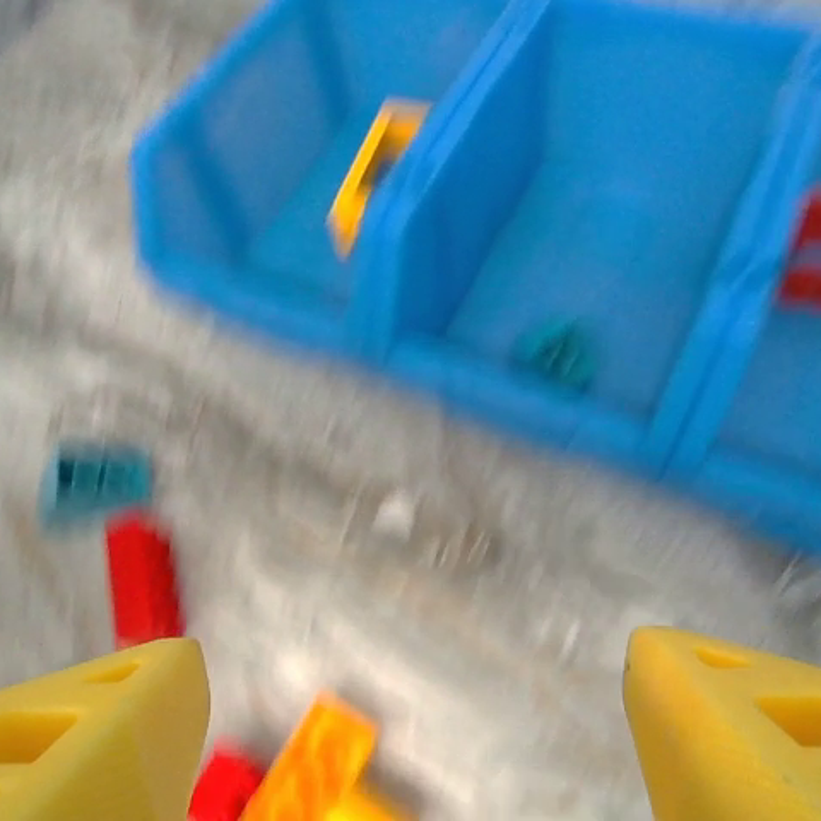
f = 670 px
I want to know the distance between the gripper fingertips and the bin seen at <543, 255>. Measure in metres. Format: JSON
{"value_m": 0.361}
